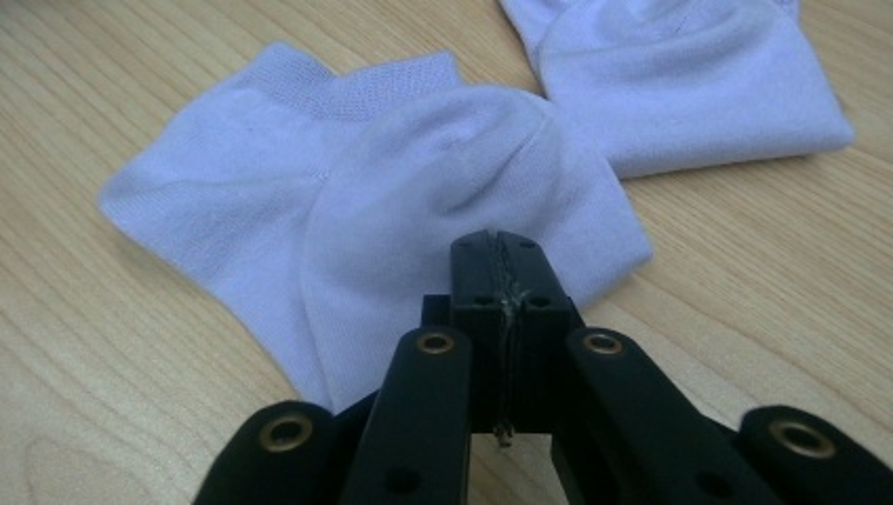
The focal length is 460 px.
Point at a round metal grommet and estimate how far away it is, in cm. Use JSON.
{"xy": [801, 438], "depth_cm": 5.5}
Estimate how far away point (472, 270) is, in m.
0.083
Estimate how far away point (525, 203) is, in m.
0.095
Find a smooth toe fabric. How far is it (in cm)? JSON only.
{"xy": [209, 198], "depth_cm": 11.5}
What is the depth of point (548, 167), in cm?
9.5
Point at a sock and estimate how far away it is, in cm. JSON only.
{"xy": [683, 81], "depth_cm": 13.1}
